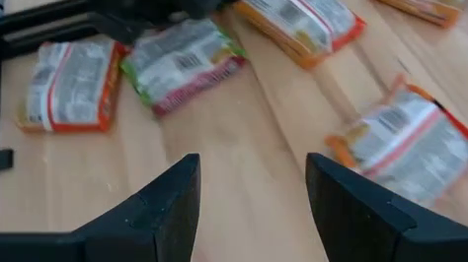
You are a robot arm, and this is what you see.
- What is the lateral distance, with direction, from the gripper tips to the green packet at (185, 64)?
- 0.062 metres left
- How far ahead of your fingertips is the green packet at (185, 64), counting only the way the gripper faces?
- 0.286 metres
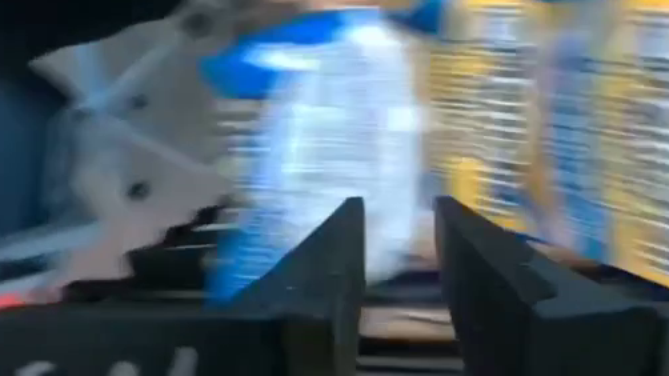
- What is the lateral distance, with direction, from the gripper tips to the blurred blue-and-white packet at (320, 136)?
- 0.027 metres left
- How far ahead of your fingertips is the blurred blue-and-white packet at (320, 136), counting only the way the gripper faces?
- 0.057 metres
